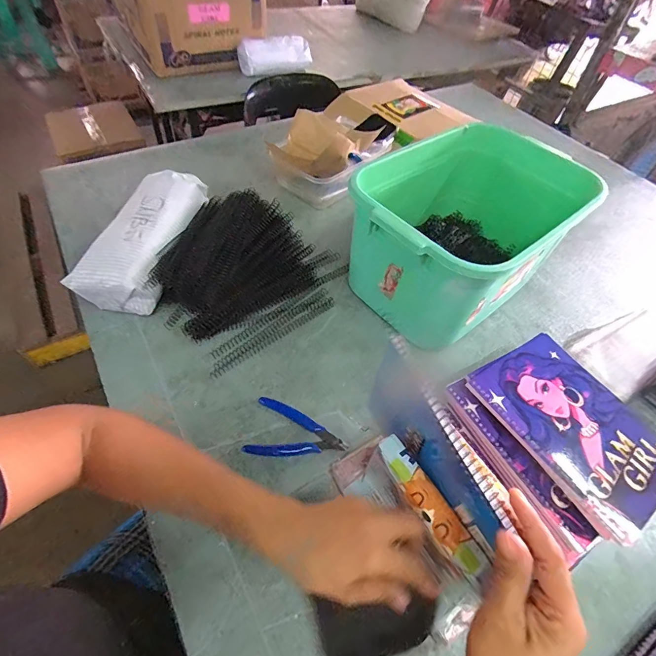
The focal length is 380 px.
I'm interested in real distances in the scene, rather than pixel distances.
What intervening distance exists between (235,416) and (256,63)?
1.569 metres

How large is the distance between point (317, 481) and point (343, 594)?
15.5 centimetres

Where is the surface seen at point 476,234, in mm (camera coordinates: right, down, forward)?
(279, -176, 711)

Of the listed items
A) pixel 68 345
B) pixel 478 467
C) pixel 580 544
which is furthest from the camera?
pixel 68 345

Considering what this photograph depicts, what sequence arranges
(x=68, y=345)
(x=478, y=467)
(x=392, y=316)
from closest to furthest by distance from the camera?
(x=478, y=467) → (x=392, y=316) → (x=68, y=345)

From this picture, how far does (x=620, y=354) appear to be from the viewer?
588mm

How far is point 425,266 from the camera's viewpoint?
451 mm

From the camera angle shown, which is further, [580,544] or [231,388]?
[231,388]

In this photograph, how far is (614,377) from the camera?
0.560 metres

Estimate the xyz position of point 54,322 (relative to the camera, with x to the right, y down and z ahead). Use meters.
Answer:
(-1.458, -0.028, 2.007)

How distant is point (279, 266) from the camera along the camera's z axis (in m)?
0.607

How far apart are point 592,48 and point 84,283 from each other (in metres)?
2.582

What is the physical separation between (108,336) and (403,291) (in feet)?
1.424

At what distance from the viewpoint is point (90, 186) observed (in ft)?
2.755

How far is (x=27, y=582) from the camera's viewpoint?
27.1cm

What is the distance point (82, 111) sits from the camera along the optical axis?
2.136 metres

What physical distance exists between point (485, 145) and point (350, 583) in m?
0.668

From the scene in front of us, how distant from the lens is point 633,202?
868mm

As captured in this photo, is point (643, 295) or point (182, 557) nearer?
point (182, 557)

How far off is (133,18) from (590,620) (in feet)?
8.464

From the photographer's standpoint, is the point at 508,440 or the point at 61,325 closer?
the point at 508,440

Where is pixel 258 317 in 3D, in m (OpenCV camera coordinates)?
(-0.104, -0.016, 0.566)

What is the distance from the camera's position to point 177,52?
1479 mm
